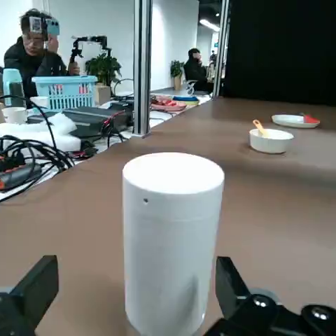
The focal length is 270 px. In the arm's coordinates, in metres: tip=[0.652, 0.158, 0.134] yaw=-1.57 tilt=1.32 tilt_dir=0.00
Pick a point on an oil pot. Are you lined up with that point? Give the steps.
Oil pot: at (172, 237)
Where the gripper would land if it went straight down: (138, 259)
Error right in the image ≈ 0.019 m
Error up in the image ≈ -0.004 m
Image right, in the arm's axes = (cos(yaw), sin(yaw)) = (cos(-1.57), sin(-1.57)) = (0.001, -1.000)
Image up, in the arm's axes = (-sin(yaw), cos(yaw)) = (1.000, 0.001)
Move = error right × image right + error up × image up = 0.019 × (0.001, -1.000) + (-0.004) × (1.000, 0.001) = (-0.004, -0.019) m
Goal = tip + move = (0.652, 0.158) + (-0.004, -0.019) = (0.648, 0.139) m
Distance to move = √((-0.004)² + (-0.019)²) = 0.019 m
Lined up (within 0.02 m)? 0.019 < 0.02, so yes
